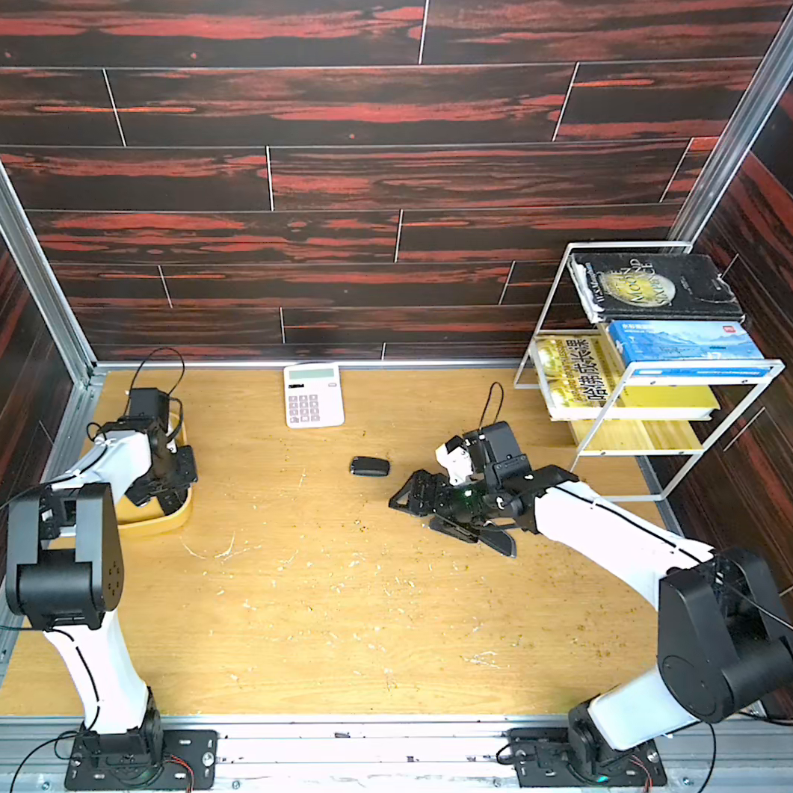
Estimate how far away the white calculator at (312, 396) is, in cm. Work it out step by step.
Edges: (285, 396), (340, 396)
Physical span: about 11.7 cm
Apparent span = 340 - 285 = 55 px
Focal length: about 550 px
Depth = focal length * physical span / apparent span = 550 * 11.7 / 55 = 117.0 cm
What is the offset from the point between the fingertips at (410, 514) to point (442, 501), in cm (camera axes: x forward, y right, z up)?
-9.6, 3.0, 3.6
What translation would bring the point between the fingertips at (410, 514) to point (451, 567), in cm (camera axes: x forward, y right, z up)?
4.2, 7.6, -9.7
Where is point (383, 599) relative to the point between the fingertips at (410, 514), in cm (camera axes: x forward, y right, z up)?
1.0, -4.2, -14.2
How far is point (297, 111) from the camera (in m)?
0.83
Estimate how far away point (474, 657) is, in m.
0.84
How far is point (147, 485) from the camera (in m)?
0.90
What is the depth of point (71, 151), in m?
0.88
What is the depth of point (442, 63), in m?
0.78
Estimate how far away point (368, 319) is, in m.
1.17
